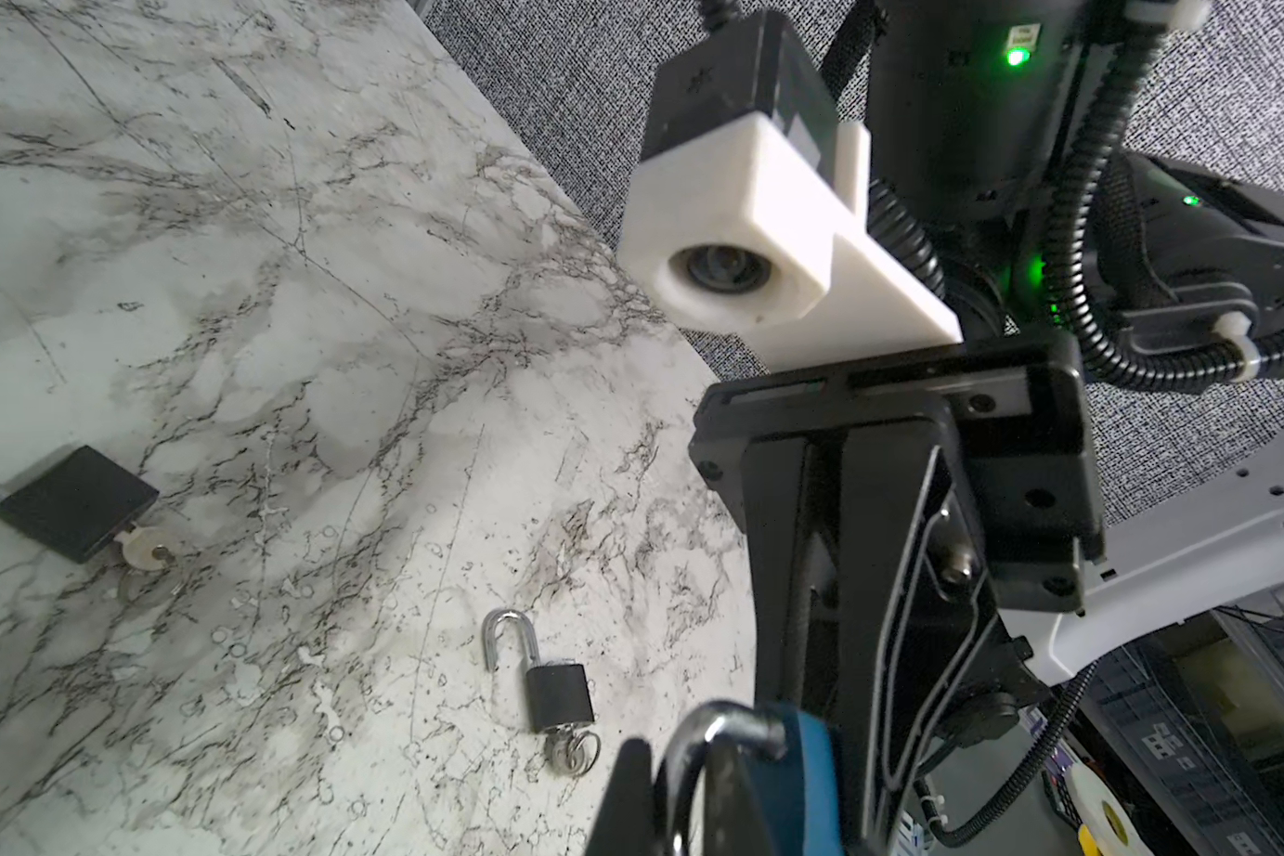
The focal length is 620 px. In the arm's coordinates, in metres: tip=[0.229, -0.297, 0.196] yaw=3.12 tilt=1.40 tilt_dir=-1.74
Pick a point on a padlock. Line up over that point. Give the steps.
Padlock: pixel (79, 507)
Spot straight below the gripper: (666, 780)
Offset right in the picture ≈ -0.110 m
Offset up in the picture ≈ 0.112 m
Picture right, in the arm's axes = (cos(yaw), sin(yaw)) = (cos(3.12), sin(3.12)) = (-1.000, 0.022)
Picture up, in the arm's axes = (-sin(yaw), cos(yaw)) = (-0.022, -1.000)
Move = offset right × picture right + offset up × picture up = -0.110 × (-1.000, 0.022) + 0.112 × (-0.022, -1.000) = (0.108, -0.114) m
Target = tip + move = (0.229, -0.297) + (0.108, -0.114) = (0.337, -0.411) m
Distance to move = √(0.108² + (-0.114)²) = 0.157 m
Lined up before the move (within 0.02 m)? 0.157 ≥ 0.02, so no
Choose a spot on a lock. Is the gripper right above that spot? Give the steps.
Lock: pixel (555, 685)
Spot straight below the gripper: (666, 780)
Offset right in the picture ≈ 0.090 m, after correcting for the viewing angle (in raw pixels, the point is left of the landing spot)
Offset up in the picture ≈ 0.122 m
Picture right, in the arm's axes = (cos(yaw), sin(yaw)) = (cos(3.12), sin(3.12)) = (-1.000, 0.022)
Picture up, in the arm's axes = (-sin(yaw), cos(yaw)) = (-0.022, -1.000)
Move = offset right × picture right + offset up × picture up = 0.090 × (-1.000, 0.022) + 0.122 × (-0.022, -1.000) = (-0.093, -0.120) m
Target = tip + move = (0.229, -0.297) + (-0.093, -0.120) = (0.136, -0.417) m
Distance to move = √((-0.093)² + (-0.120)²) = 0.152 m
Lined up (within 0.02 m)? 0.152 ≥ 0.02, so no
